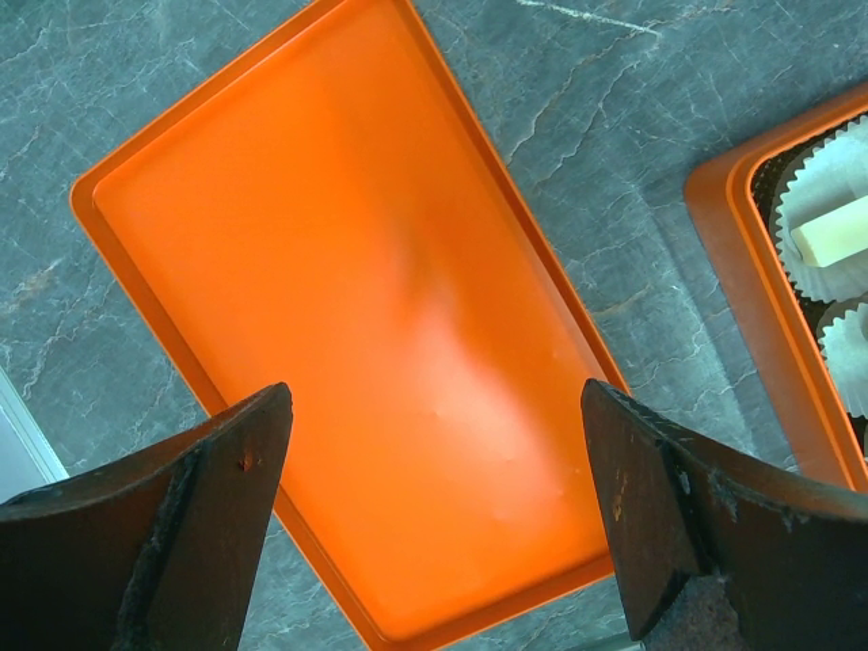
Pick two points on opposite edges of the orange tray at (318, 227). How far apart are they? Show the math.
Actual size ≈ 33.1 cm
Edges: (218, 73), (564, 592)
Size in pixels = sqrt((564 - 218)^2 + (592 - 73)^2) = 624 px
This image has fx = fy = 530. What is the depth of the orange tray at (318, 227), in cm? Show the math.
Distance = focal length * actual size / size in pixels = 530 * 33.1 / 624 = 28.1 cm
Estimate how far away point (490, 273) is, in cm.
27.0
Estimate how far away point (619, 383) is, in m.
0.27
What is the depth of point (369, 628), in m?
0.32
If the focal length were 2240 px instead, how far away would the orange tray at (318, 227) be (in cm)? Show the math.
Distance = focal length * actual size / size in pixels = 2240 * 33.1 / 624 = 118.8 cm
